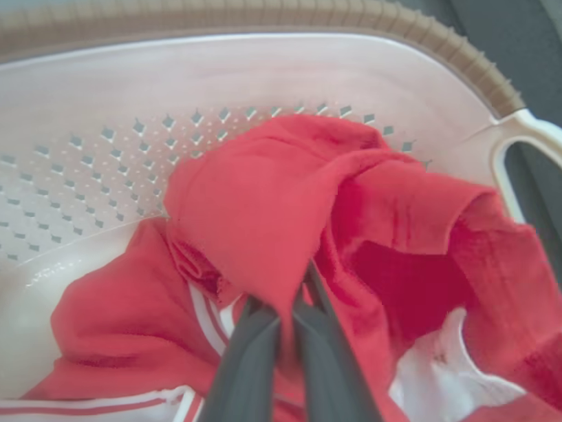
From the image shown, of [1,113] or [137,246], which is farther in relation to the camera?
[137,246]

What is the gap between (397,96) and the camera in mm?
139

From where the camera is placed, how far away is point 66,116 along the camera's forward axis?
0.374 ft

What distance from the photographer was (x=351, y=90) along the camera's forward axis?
141mm

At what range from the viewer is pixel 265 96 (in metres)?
0.140

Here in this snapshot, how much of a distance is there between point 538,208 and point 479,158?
17.3 centimetres

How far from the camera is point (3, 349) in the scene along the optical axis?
0.192m

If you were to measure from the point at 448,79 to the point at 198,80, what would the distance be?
0.304 ft

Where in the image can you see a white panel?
[452, 388]

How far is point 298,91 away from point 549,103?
19.0 cm

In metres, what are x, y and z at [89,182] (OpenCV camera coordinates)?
(-0.085, -0.013, 0.152)

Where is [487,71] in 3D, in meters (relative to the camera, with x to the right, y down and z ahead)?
(0.073, -0.049, 0.115)

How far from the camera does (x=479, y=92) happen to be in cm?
12.1

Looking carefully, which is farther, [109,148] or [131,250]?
[131,250]

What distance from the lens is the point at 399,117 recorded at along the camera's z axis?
0.149 metres

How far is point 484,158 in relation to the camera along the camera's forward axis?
13.7 centimetres

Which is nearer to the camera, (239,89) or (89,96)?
(89,96)

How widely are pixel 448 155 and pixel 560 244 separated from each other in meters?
0.177
